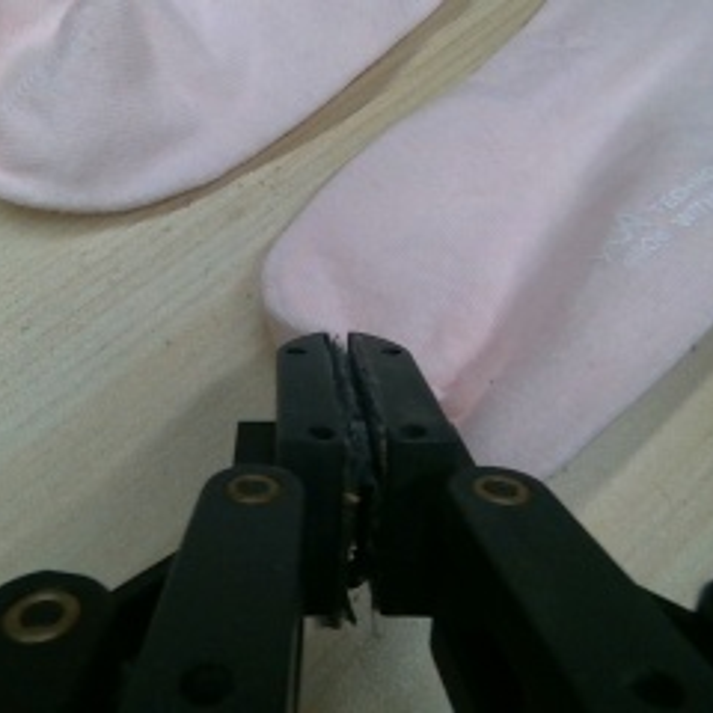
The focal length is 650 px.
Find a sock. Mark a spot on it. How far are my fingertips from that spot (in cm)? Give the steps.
Where the fingertips would meet: at (337, 399), depth ≈ 11.4 cm
Sock: at (560, 218), depth ≈ 10.9 cm
Forward = object depth - fingertip depth = 10.9 - 11.4 = -0.5 cm
Right of the fingertips ≈ 3.7 cm
Down from the fingertips ≈ -3.1 cm
Total distance = sqrt(forward^2 + right^2 + down^2) = sqrt((-0.5)^2 + 3.7^2 + (-3.1)^2) = 4.9 cm
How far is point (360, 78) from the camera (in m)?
0.140
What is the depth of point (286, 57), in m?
0.138
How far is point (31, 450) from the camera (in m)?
0.109
